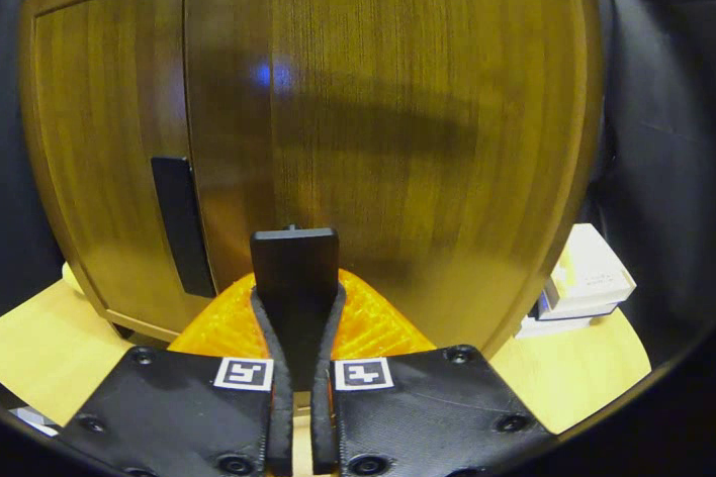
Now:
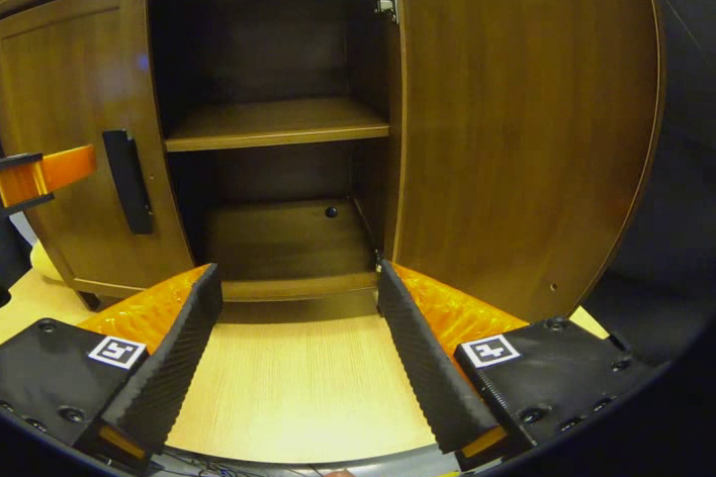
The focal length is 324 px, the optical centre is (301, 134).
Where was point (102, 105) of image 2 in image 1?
[155, 109]
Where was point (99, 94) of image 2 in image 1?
[153, 94]
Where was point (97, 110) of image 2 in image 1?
[147, 115]
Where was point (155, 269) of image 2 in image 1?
hidden
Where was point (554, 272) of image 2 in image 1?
moved
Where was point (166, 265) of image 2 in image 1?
hidden
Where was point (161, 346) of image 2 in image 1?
on the gripper
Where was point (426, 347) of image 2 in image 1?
on the gripper
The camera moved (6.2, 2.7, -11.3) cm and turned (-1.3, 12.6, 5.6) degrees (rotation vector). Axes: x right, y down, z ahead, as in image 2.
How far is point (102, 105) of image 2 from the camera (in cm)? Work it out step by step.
Same point in image 1: (155, 109)
Lens distortion: too large to triangulate
Estimated depth ≈ 32.5 cm
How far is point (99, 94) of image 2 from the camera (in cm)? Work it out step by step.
Same point in image 1: (153, 94)
Lens distortion: too large to triangulate
Estimated depth ≈ 32.1 cm
